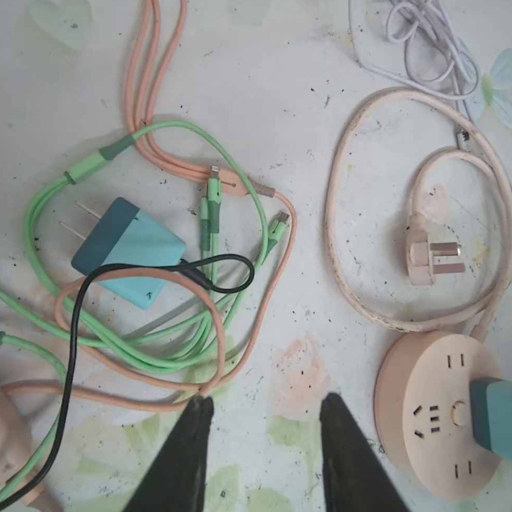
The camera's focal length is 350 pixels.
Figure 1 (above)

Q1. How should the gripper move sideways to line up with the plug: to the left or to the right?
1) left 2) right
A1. 2

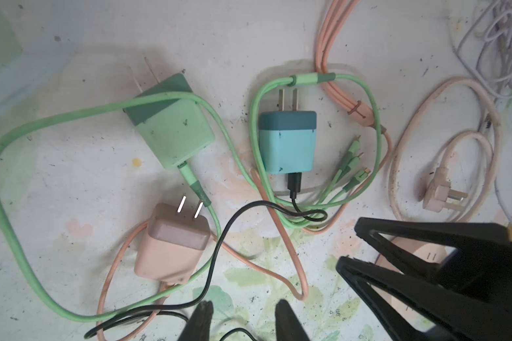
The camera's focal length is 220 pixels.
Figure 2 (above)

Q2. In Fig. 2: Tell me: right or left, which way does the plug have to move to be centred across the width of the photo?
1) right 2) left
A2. 1

